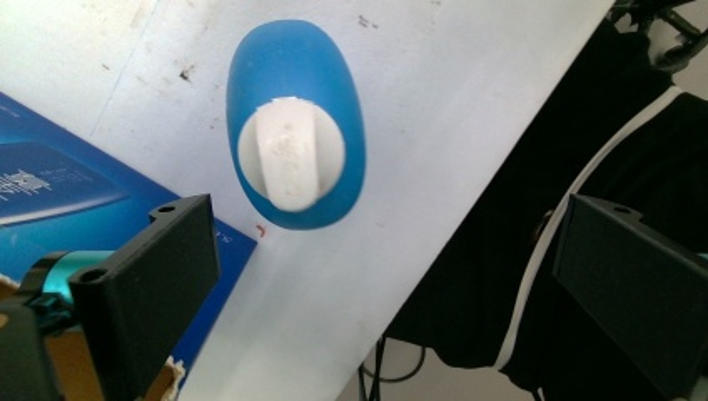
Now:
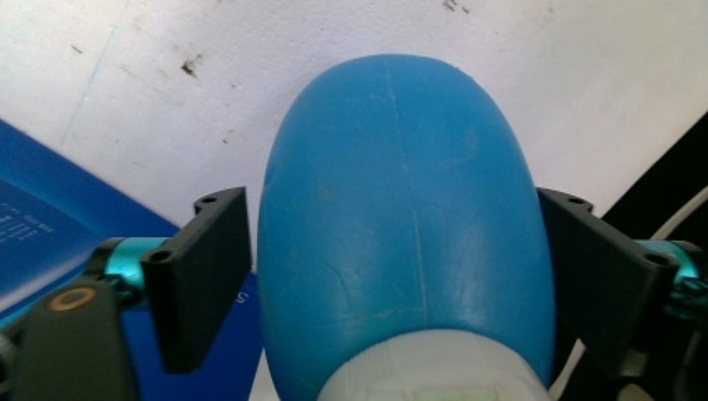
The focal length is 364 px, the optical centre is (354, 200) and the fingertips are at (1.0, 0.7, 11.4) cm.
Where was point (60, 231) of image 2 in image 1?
[98, 182]
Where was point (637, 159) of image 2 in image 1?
[514, 123]
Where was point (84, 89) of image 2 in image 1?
[109, 95]
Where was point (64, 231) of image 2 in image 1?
[101, 182]
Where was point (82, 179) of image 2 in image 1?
[107, 159]
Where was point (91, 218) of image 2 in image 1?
[117, 180]
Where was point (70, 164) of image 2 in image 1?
[98, 150]
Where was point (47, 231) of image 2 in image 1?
[89, 180]
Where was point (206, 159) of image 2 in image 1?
[198, 141]
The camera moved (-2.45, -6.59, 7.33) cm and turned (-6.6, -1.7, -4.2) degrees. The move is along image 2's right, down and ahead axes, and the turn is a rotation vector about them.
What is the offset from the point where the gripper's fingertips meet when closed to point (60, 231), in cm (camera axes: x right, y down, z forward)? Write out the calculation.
Match in image 1: (98, 182)
Lens distortion: small
Without the rotation = (98, 182) rotated by (6.6, 1.7, 4.2) degrees = (114, 122)
Shift in y = 122 - 231 = -109 px
Pixels from centre = 122 - 200 = -78 px
Depth = (focal length * move down - pixels from centre * move ahead) / shift = (364 * (-6.59) - (-78) * 7.33) / (-109) = (-2398.76 - (-571.74)) / (-109) = -1827.02 / (-109) = 16.8 cm
Right of the camera = (x - centre x) * depth / focal length = (60 - 354) * 16.8 / 364 = -13.6 cm
Down from the camera = (y - centre y) * depth / focal length = (231 - 200) * 16.8 / 364 = 1.4 cm
From the fingertips = (right, down, depth) - fingertips = (-13.6, 1.4, 16.8) - (1.0, 0.7, 11.4) = (-14.6, 0.7, 5.4) cm
Would the fingertips close on that exact spot? no
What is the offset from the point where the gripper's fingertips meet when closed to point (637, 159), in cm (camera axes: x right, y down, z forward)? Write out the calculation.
Match in image 1: (514, 123)
Lens distortion: small
Without the rotation = (514, 123) rotated by (6.6, 1.7, 4.2) degrees = (539, 90)
Shift in x = 539 - 637 = -98 px
Pixels from centre = 539 - 354 = 185 px
Depth = (focal length * move right - pixels from centre * move ahead) / shift = (364 * (-2.45) - 185 * 7.33) / (-98) = (-891.8 - 1356.05) / (-98) = -2247.85 / (-98) = 22.9 cm
Right of the camera ≈ 18.0 cm
Down from the camera ≈ -2.6 cm
From the fingertips = (right, down, depth) - fingertips = (18.0, -2.6, 22.9) - (1.0, 0.7, 11.4) = (17.0, -3.3, 11.5) cm
Would the fingertips close on that exact spot? no
